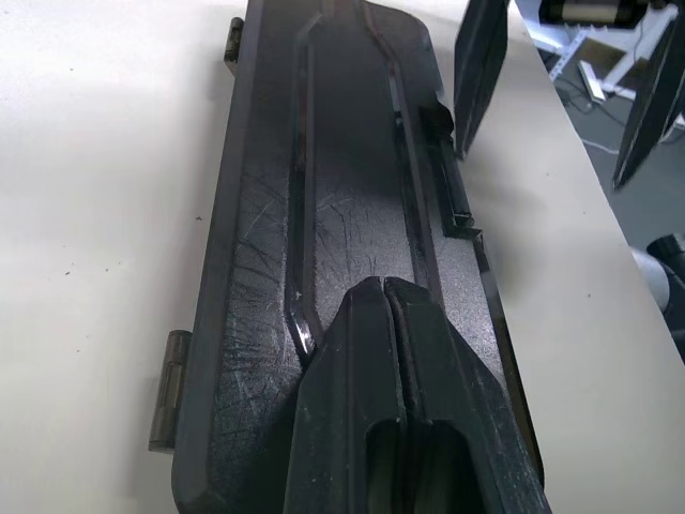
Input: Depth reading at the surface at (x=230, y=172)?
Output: 0.110 m.
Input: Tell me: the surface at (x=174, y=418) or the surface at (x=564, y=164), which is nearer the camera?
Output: The surface at (x=174, y=418).
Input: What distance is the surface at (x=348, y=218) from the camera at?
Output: 0.113 m.
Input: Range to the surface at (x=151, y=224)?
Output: 0.124 m.
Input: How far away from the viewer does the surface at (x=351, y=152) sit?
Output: 0.128 m.
